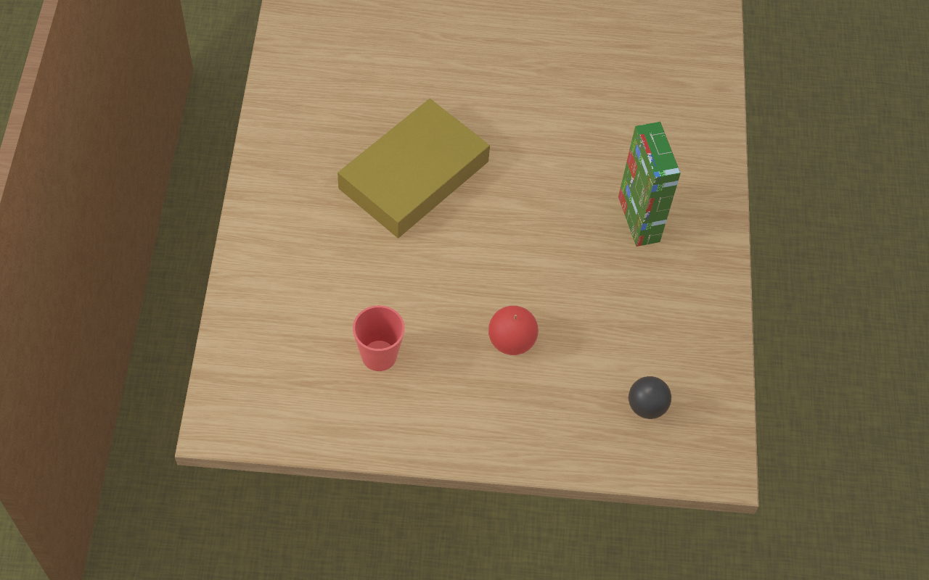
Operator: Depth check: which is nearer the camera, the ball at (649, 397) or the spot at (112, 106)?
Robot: the ball at (649, 397)
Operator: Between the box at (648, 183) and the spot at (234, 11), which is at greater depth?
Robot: the spot at (234, 11)
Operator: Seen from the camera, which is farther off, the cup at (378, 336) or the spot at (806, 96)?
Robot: the spot at (806, 96)
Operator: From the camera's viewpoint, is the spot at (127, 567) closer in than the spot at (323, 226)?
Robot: no
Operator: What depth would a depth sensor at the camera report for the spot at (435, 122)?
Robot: 210 cm
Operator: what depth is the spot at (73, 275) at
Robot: 222 cm
